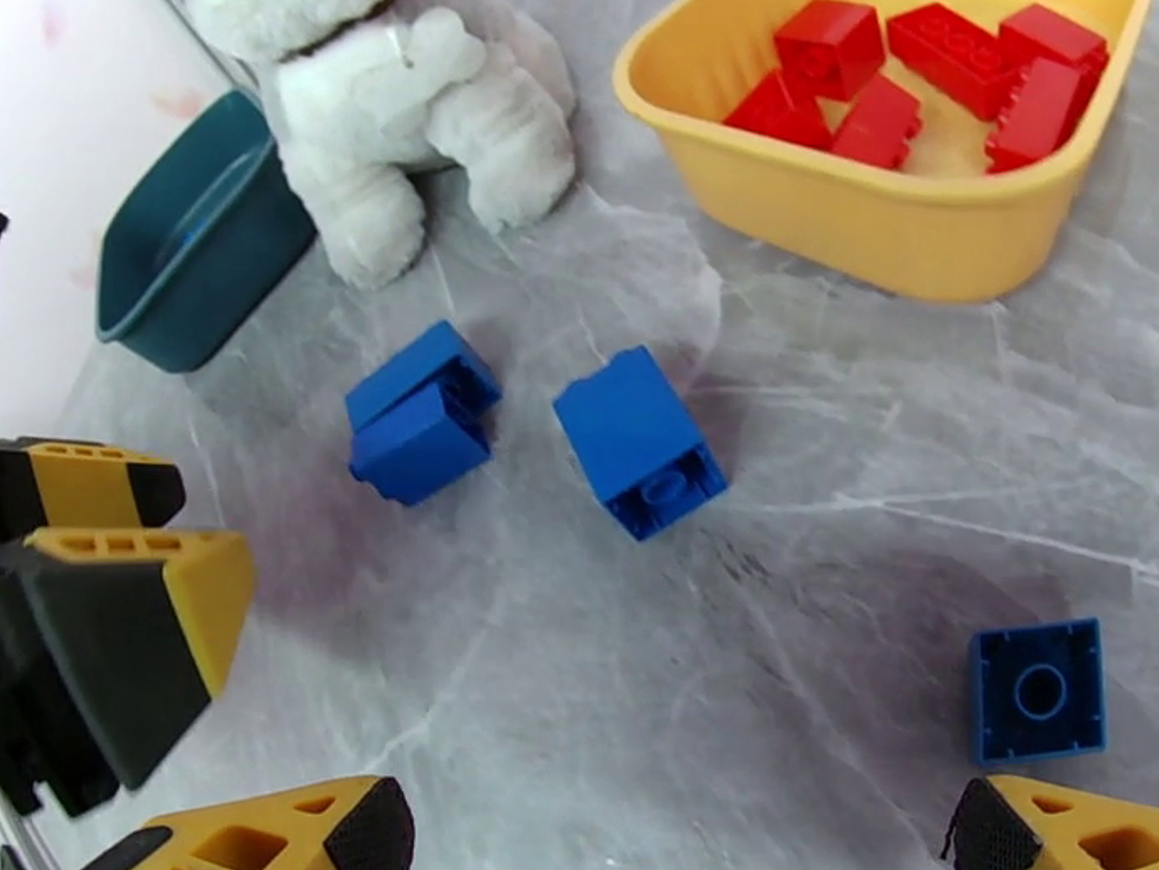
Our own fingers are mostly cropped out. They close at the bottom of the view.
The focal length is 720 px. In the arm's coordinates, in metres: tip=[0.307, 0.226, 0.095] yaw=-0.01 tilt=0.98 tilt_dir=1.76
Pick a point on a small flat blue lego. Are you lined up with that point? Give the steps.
Small flat blue lego: pixel (1038, 690)
Spot straight below the gripper: (785, 814)
Gap right in the image ≈ 0.065 m
Gap up in the image ≈ 0.023 m
Image right, in the arm's axes = (cos(yaw), sin(yaw)) = (cos(-0.01), sin(-0.01)) = (1.000, -0.010)
Image up, in the arm's axes = (-sin(yaw), cos(yaw)) = (0.010, 1.000)
Move = gap right · image right + gap up · image up = 0.065 · (1.000, -0.010) + 0.023 · (0.010, 1.000) = (0.065, 0.022) m
Goal = tip + move = (0.307, 0.226) + (0.065, 0.022) = (0.372, 0.248) m
Length of the move = √(0.065² + 0.022²) = 0.069 m
Lined up (within 0.02 m)? 0.069 ≥ 0.02, so no
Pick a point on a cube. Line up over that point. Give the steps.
Cube: pixel (640, 443)
Spot straight below the gripper: (785, 814)
Gap right in the image ≈ -0.029 m
Gap up in the image ≈ 0.095 m
Image right, in the arm's axes = (cos(yaw), sin(yaw)) = (cos(-0.01), sin(-0.01)) = (1.000, -0.010)
Image up, in the arm's axes = (-sin(yaw), cos(yaw)) = (0.010, 1.000)
Move = gap right · image right + gap up · image up = -0.029 · (1.000, -0.010) + 0.095 · (0.010, 1.000) = (-0.028, 0.095) m
Goal = tip + move = (0.307, 0.226) + (-0.028, 0.095) = (0.279, 0.321) m
Length of the move = √((-0.028)² + 0.095²) = 0.099 m
Lined up before the move (within 0.02 m)? 0.099 ≥ 0.02, so no
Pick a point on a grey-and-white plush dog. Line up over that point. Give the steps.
Grey-and-white plush dog: pixel (379, 106)
Spot straight below the gripper: (785, 814)
Gap right in the image ≈ -0.120 m
Gap up in the image ≈ 0.230 m
Image right, in the arm's axes = (cos(yaw), sin(yaw)) = (cos(-0.01), sin(-0.01)) = (1.000, -0.010)
Image up, in the arm's axes = (-sin(yaw), cos(yaw)) = (0.010, 1.000)
Move = gap right · image right + gap up · image up = -0.120 · (1.000, -0.010) + 0.230 · (0.010, 1.000) = (-0.118, 0.231) m
Goal = tip + move = (0.307, 0.226) + (-0.118, 0.231) = (0.189, 0.457) m
Length of the move = √((-0.118)² + 0.231²) = 0.259 m
Lined up before the move (within 0.02 m)? 0.259 ≥ 0.02, so no
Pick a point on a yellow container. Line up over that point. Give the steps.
Yellow container: pixel (860, 209)
Spot straight below the gripper: (785, 814)
Gap right in the image ≈ 0.039 m
Gap up in the image ≈ 0.145 m
Image right, in the arm's axes = (cos(yaw), sin(yaw)) = (cos(-0.01), sin(-0.01)) = (1.000, -0.010)
Image up, in the arm's axes = (-sin(yaw), cos(yaw)) = (0.010, 1.000)
Move = gap right · image right + gap up · image up = 0.039 · (1.000, -0.010) + 0.145 · (0.010, 1.000) = (0.040, 0.145) m
Goal = tip + move = (0.307, 0.226) + (0.040, 0.145) = (0.347, 0.371) m
Length of the move = √(0.040² + 0.145²) = 0.150 m
Lined up before the move (within 0.02 m)? 0.150 ≥ 0.02, so no
